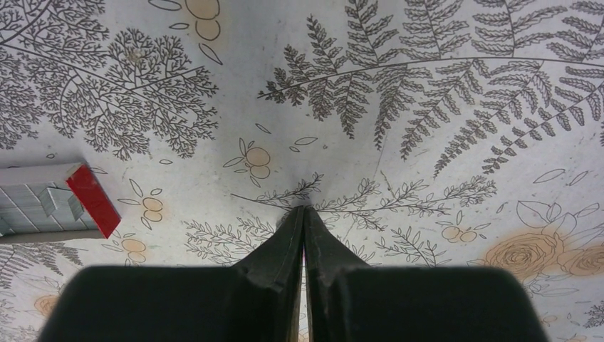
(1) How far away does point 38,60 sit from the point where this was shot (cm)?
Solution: 10.9 cm
